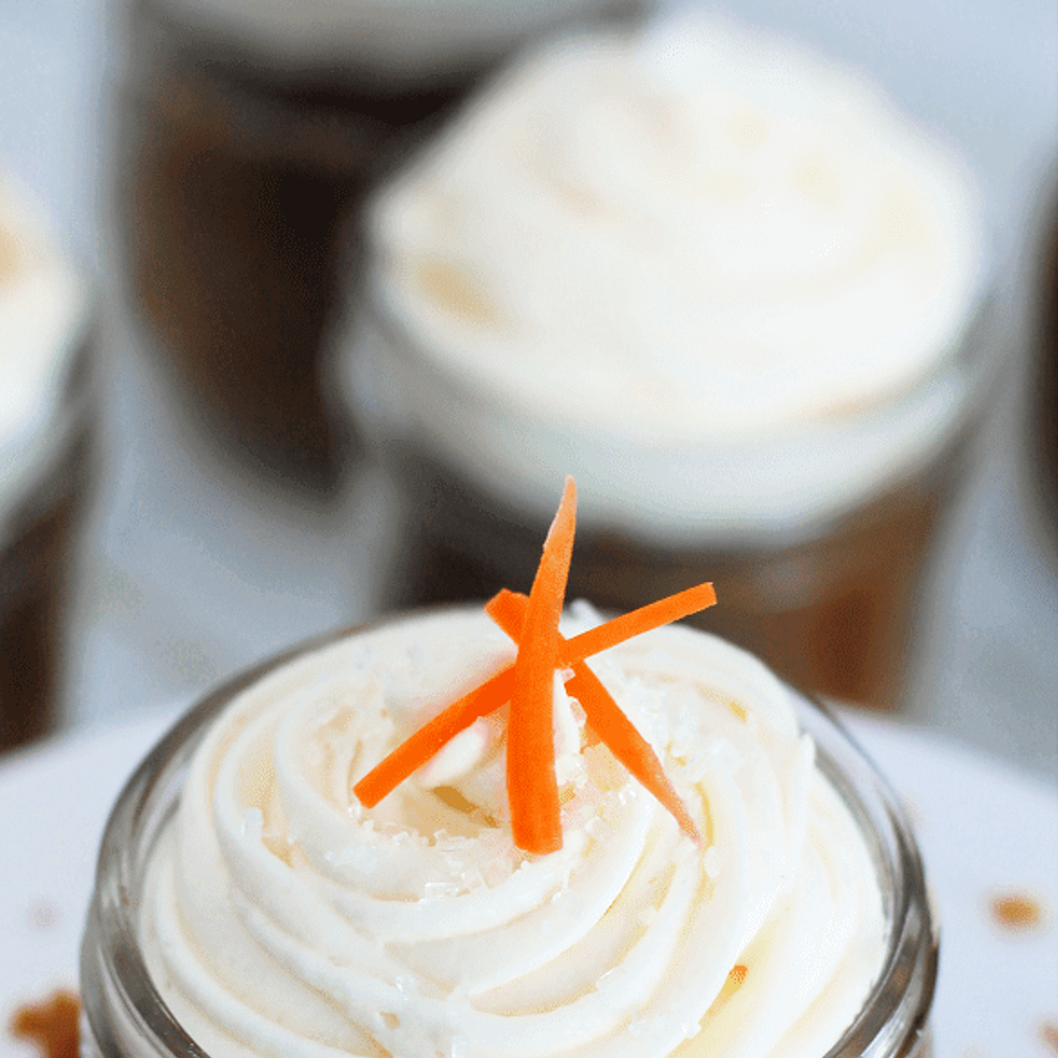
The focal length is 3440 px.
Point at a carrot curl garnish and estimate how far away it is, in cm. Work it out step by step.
Position in the image: (534, 699)
Endpoints: (369, 807), (702, 581)
Span in the image = sqrt((702 - 369)^2 + (807 - 581)^2) = 402 px
Actual span: about 3.2 cm
Depth = focal length * actual span / span in the image = 3440 * 3.2 / 402 = 27.4 cm
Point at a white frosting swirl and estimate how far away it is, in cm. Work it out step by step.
Position in the image: (492, 930)
Endpoints: (147, 892), (883, 925)
Span in the image = sqrt((883 - 147)^2 + (925 - 892)^2) = 737 px
Actual span: about 5.9 cm
Depth = focal length * actual span / span in the image = 3440 * 5.9 / 737 = 27.5 cm
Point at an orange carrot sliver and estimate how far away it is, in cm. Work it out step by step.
Position in the image: (536, 693)
Endpoints: (523, 850), (566, 476)
Span in the image = sqrt((566 - 523)^2 + (850 - 476)^2) = 376 px
Actual span: about 2.9 cm
Depth = focal length * actual span / span in the image = 3440 * 2.9 / 376 = 26.5 cm
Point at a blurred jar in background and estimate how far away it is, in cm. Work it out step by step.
Position in the image: (684, 342)
Endpoints: (409, 167), (944, 505)
Span in the image = sqrt((944 - 409)^2 + (505 - 167)^2) = 633 px
Actual span: about 7.9 cm
Depth = focal length * actual span / span in the image = 3440 * 7.9 / 633 = 42.9 cm
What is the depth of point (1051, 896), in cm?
35.4
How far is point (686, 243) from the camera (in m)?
0.421
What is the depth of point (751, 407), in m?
0.418
